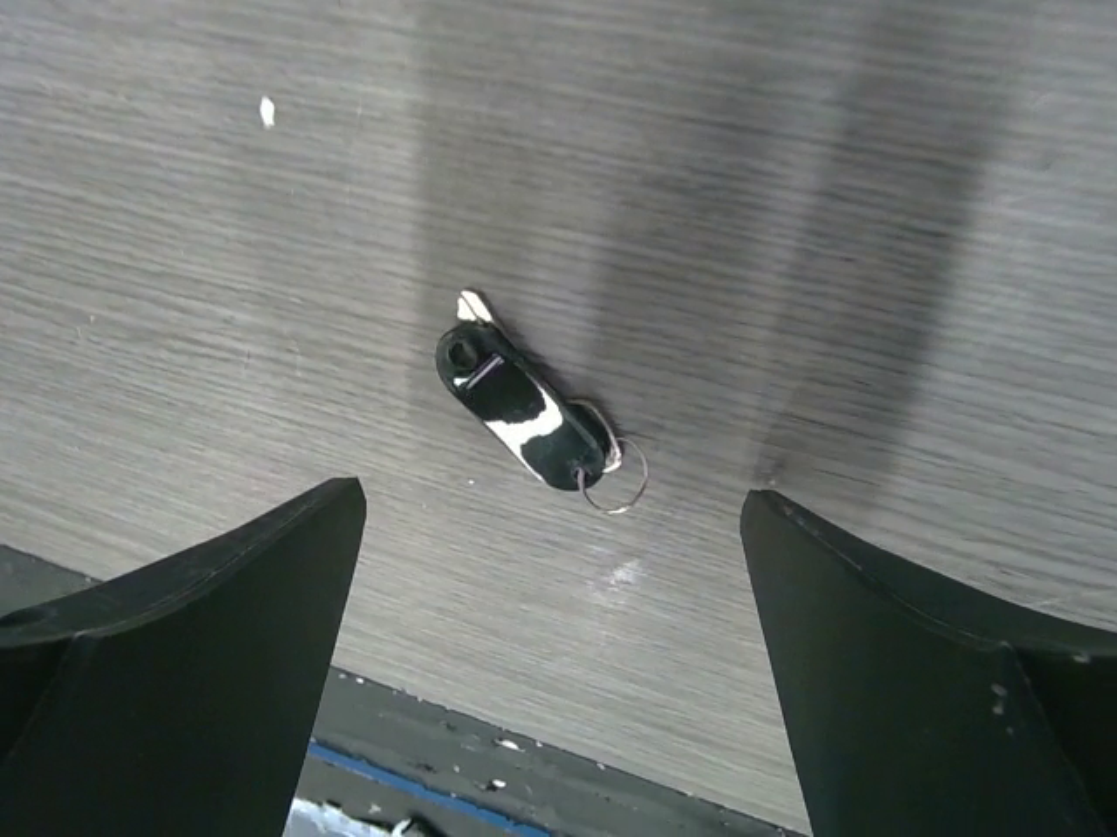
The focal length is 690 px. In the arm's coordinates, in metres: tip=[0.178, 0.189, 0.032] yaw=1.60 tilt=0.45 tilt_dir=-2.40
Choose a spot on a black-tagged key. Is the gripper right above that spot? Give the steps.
Black-tagged key: at (561, 440)
Spot straight below the gripper: (568, 464)
Offset right in the image ≈ -0.002 m
Offset up in the image ≈ 0.006 m
Image right, in the arm's axes = (cos(yaw), sin(yaw)) = (cos(1.60), sin(1.60)) = (-0.029, 1.000)
Image up, in the arm's axes = (-sin(yaw), cos(yaw)) = (-1.000, -0.029)
Move = offset right · image right + offset up · image up = -0.002 · (-0.029, 1.000) + 0.006 · (-1.000, -0.029) = (-0.006, -0.002) m
Goal = tip + move = (0.178, 0.189) + (-0.006, -0.002) = (0.172, 0.187) m
Length of the move = √((-0.006)² + (-0.002)²) = 0.006 m
Lined up (within 0.02 m)? 0.006 < 0.02, so yes
